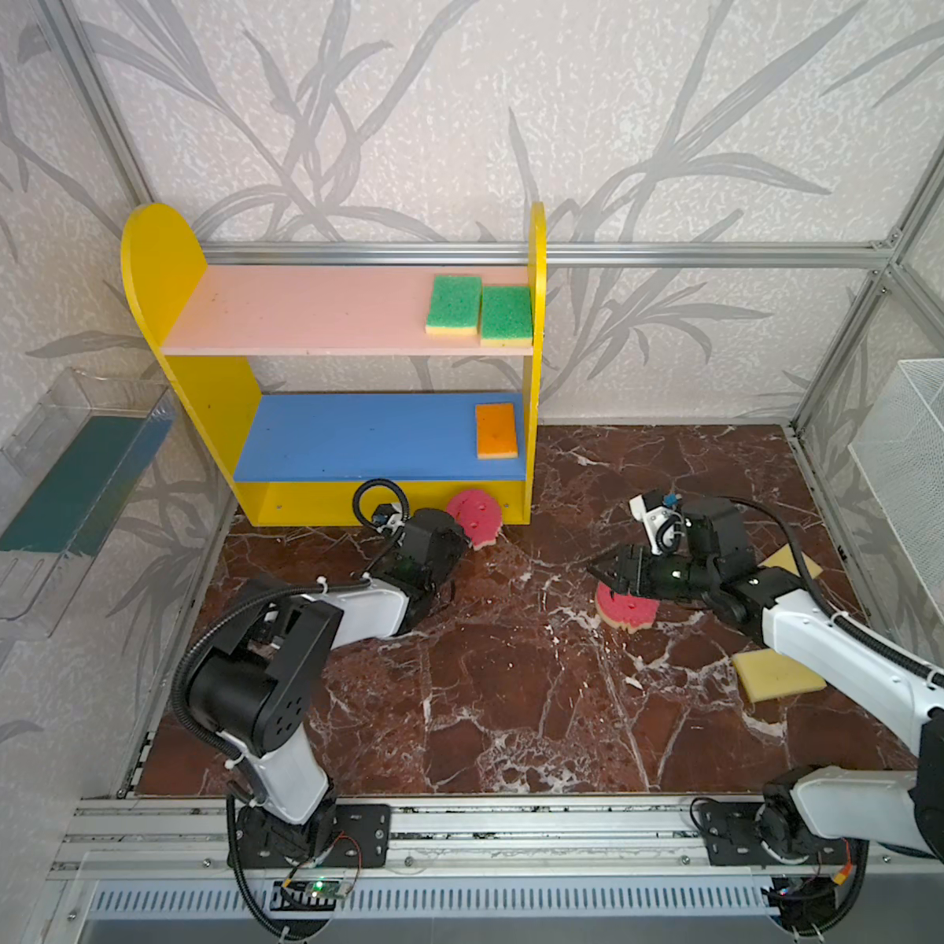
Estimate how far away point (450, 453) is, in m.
0.987
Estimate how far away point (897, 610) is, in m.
0.994
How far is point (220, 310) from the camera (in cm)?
81.2
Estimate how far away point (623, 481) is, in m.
1.153
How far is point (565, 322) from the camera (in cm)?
110.0
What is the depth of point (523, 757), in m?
0.817
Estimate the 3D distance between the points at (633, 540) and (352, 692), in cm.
54.4
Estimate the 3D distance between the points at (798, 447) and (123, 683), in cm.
130.9
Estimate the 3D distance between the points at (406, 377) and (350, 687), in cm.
61.1
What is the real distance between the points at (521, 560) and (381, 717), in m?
0.342
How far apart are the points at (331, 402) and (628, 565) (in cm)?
62.3
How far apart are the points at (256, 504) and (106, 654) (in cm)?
32.9
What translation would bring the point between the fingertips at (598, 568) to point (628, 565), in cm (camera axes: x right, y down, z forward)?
2.6, -1.8, -8.5
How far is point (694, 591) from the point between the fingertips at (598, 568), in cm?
16.1
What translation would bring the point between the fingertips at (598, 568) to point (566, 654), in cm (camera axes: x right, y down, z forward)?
-3.8, 14.7, 7.1
